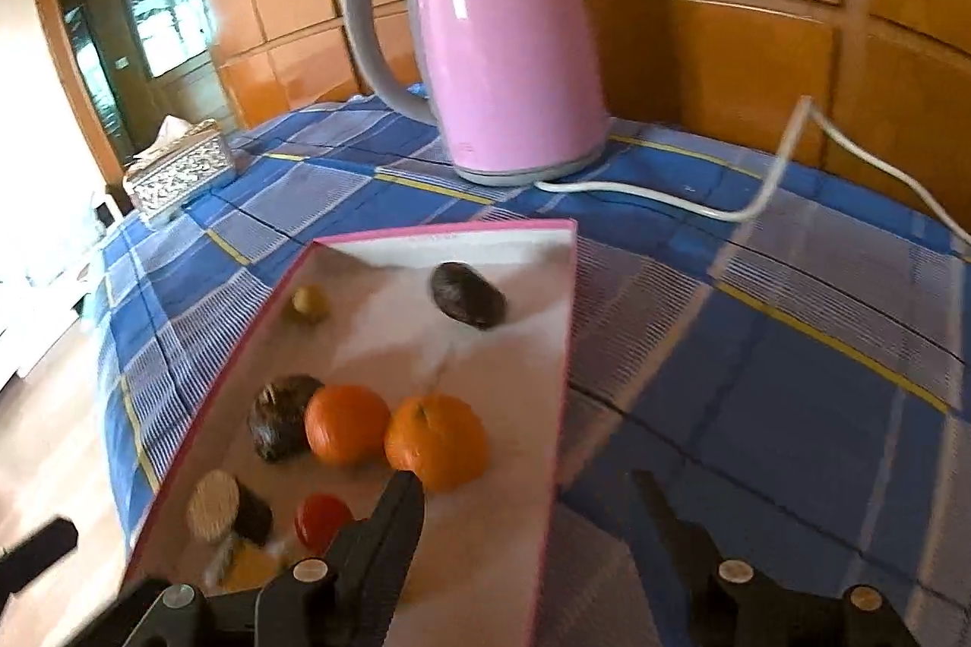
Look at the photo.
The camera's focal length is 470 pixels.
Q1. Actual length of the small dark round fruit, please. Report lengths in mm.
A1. 48

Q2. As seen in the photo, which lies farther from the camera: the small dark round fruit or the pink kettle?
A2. pink kettle

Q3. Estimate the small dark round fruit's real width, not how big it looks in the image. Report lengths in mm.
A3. 29

